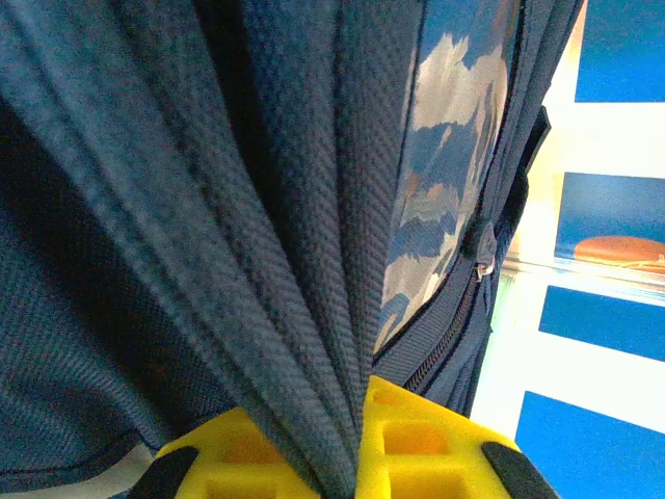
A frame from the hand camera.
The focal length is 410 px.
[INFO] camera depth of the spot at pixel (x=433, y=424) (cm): 7.0
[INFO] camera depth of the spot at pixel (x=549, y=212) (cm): 66.7
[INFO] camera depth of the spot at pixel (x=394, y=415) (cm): 7.3
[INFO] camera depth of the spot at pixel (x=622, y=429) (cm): 64.6
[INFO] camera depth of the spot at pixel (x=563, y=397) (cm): 69.5
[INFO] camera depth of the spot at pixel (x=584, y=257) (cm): 73.7
